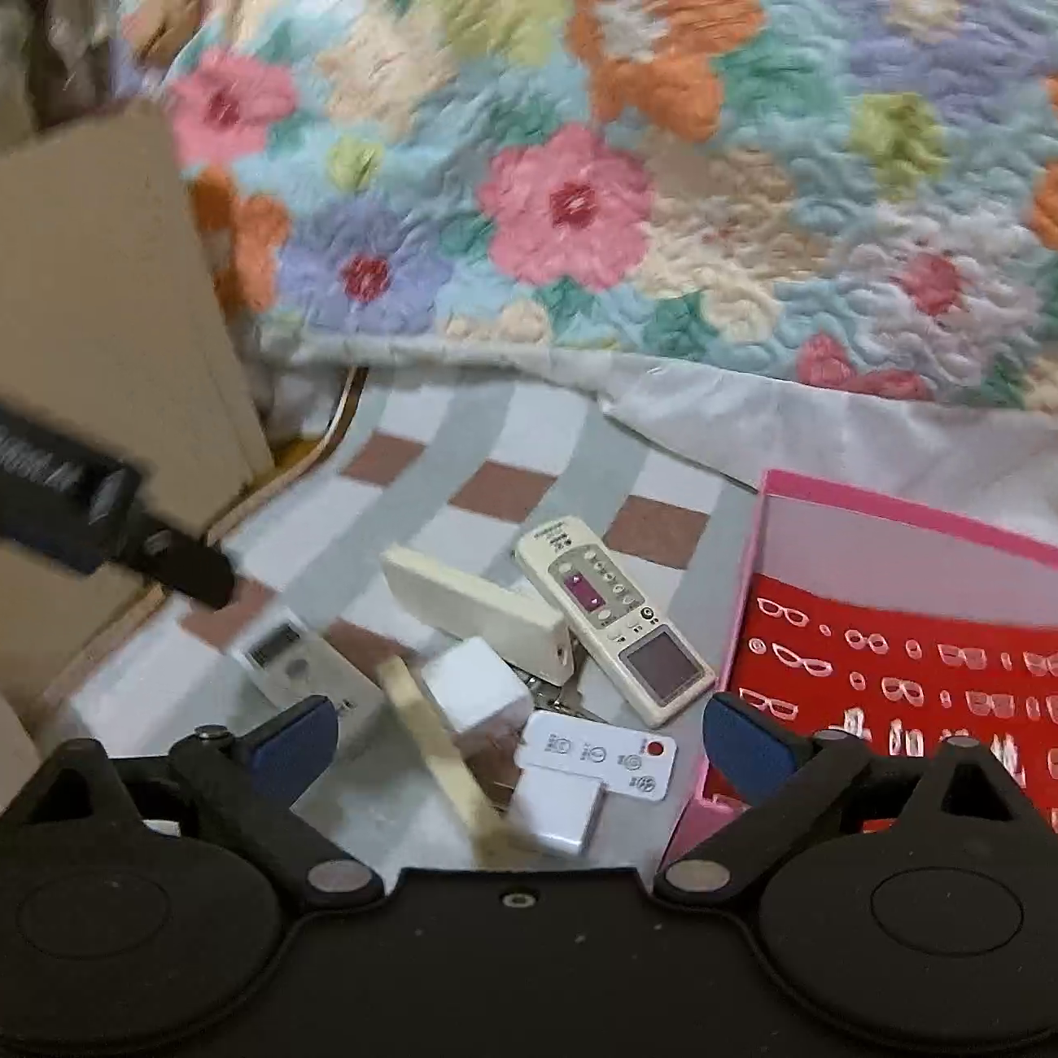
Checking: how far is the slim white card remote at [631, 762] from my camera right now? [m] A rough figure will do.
about 0.31 meters
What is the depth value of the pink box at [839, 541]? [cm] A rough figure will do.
about 32 centimeters
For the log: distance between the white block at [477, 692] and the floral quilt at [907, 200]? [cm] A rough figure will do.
about 39 centimeters
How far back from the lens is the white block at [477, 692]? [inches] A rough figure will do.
about 13 inches
